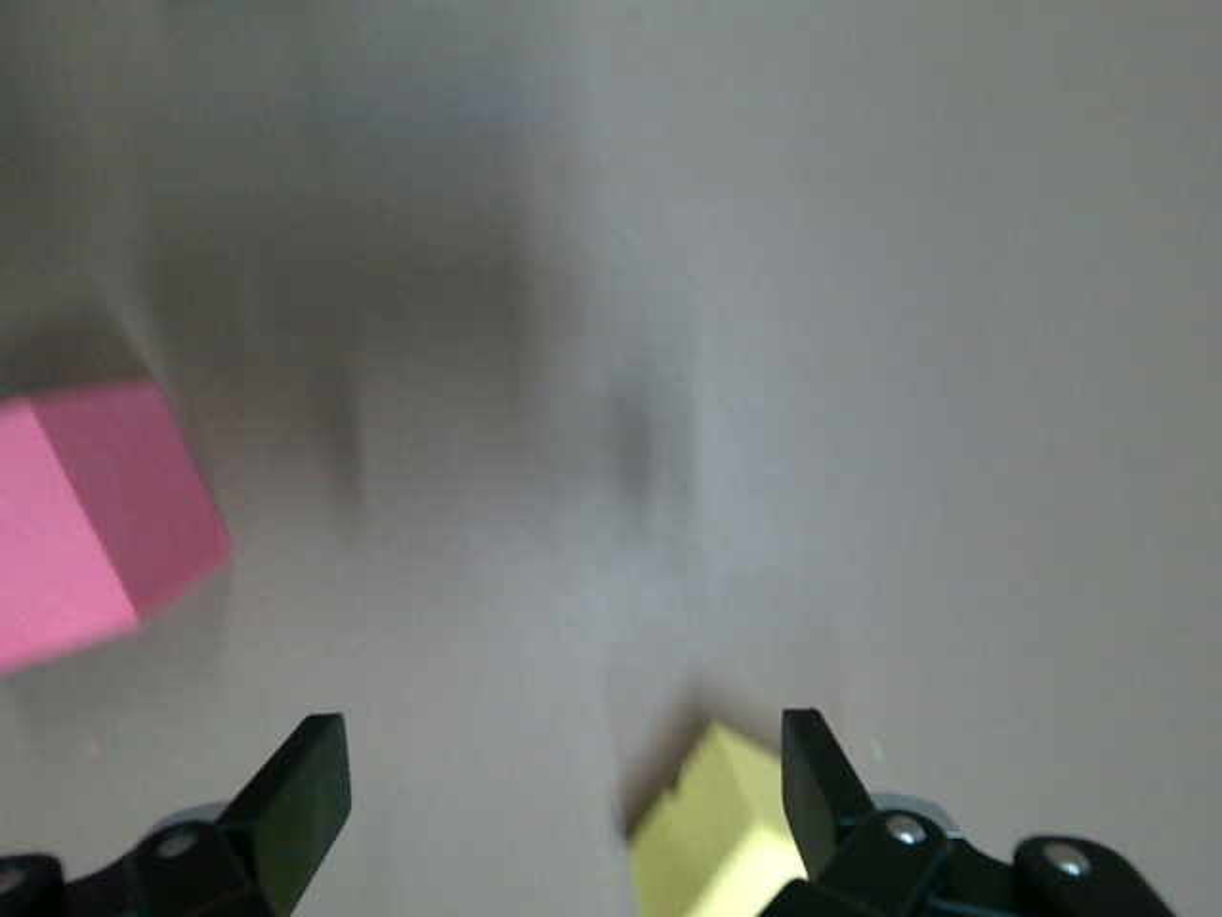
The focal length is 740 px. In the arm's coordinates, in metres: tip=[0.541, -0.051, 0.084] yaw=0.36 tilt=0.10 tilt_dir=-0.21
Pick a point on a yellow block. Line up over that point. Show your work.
Yellow block: pixel (715, 851)
Spot straight below the gripper: (558, 593)
Gap right in the picture ~ 0.044 m
Gap up in the picture ~ -0.066 m
Picture right, in the arm's axes = (cos(yaw), sin(yaw)) = (cos(0.36), sin(0.36)) = (0.936, 0.352)
Picture up, in the arm's axes = (-sin(yaw), cos(yaw)) = (-0.352, 0.936)
Move = gap right * picture right + gap up * picture up = 0.044 * (0.936, 0.352) + (-0.066) * (-0.352, 0.936) = (0.064, -0.046) m
Target = tip + move = (0.541, -0.051) + (0.064, -0.046) = (0.605, -0.097) m
Distance to move = sqrt(0.064**2 + (-0.046)**2) = 0.079 m
Already lined up (within 0.02 m)? 0.079 >= 0.02, so no
